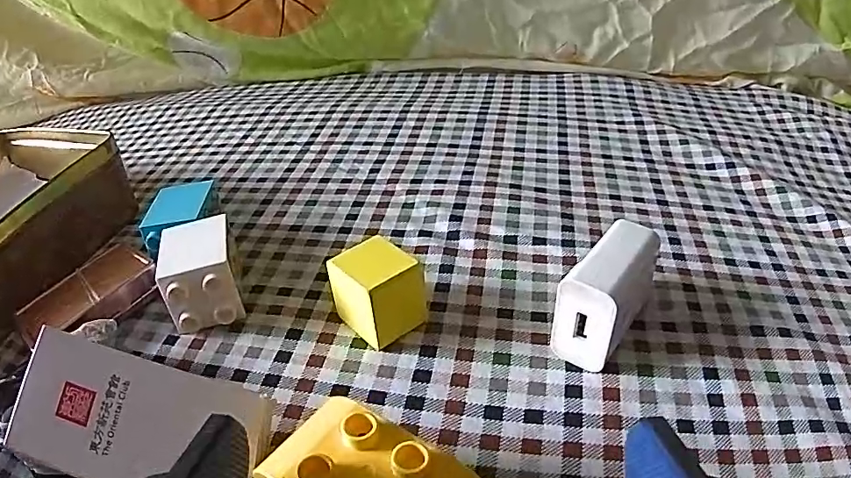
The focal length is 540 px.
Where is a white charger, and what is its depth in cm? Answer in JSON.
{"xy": [605, 289], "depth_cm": 17.0}
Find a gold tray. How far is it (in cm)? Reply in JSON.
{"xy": [79, 174], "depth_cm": 24.7}
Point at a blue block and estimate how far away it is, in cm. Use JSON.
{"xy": [176, 203], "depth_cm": 24.1}
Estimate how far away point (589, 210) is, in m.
0.271
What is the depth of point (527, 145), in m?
0.331
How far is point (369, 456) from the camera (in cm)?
12.4
